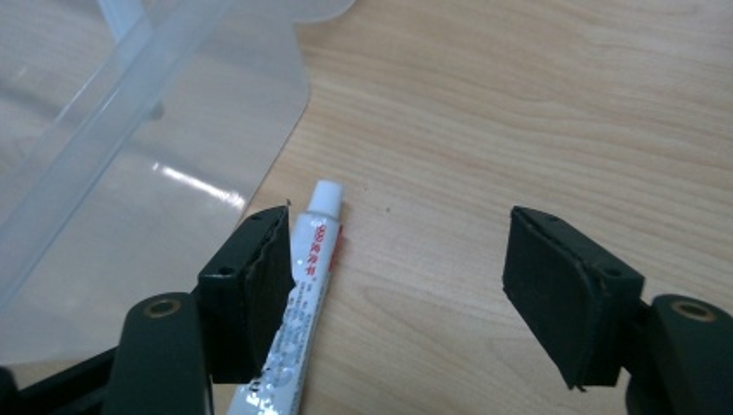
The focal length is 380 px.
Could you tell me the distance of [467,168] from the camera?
7.61 inches

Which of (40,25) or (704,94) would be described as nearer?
(704,94)

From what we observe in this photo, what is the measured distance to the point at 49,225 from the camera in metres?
0.10

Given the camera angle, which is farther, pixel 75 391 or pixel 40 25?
pixel 40 25

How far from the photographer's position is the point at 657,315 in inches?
2.49

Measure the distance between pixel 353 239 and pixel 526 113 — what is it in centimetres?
11.6

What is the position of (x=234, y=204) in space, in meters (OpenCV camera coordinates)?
(-0.068, -0.001, 0.193)

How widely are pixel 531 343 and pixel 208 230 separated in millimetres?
160

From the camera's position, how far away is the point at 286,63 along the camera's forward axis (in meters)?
0.22

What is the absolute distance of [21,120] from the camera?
221mm

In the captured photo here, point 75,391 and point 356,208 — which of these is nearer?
point 75,391

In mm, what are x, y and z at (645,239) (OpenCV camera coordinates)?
(131, 15, 175)

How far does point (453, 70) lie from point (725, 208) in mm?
149

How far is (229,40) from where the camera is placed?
23.4 cm

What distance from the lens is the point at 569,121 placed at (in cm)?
19.9

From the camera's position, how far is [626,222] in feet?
0.58

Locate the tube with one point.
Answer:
[303,286]

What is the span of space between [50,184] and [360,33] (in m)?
0.18
